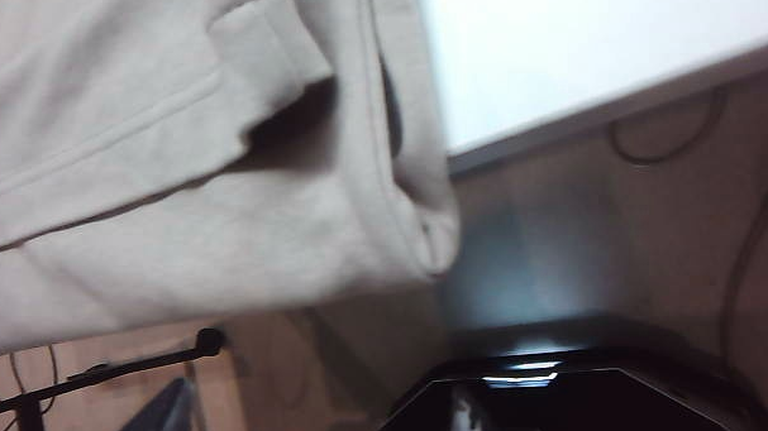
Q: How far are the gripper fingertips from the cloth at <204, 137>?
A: 8.2 cm.
